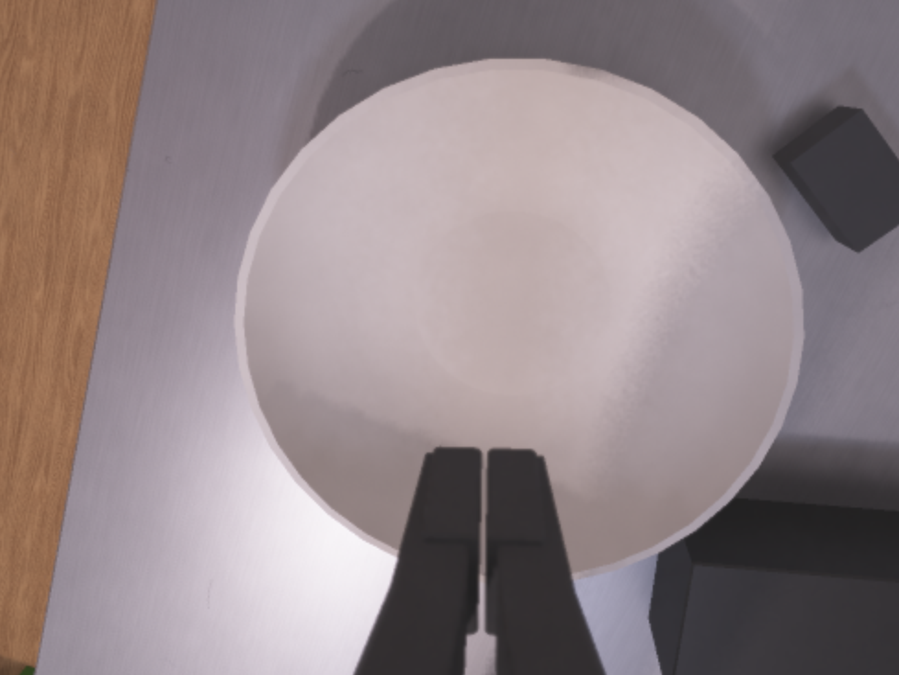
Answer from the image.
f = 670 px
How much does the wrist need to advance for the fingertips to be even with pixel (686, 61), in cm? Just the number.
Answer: 13.7
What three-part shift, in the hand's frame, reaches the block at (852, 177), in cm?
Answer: 11.7 to the right / 3.2 up / 11.8 forward
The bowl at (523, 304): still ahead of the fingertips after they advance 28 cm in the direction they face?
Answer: no
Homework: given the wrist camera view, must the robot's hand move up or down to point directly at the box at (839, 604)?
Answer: down
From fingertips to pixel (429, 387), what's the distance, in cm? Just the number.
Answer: 14.3
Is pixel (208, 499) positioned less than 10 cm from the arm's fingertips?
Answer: no
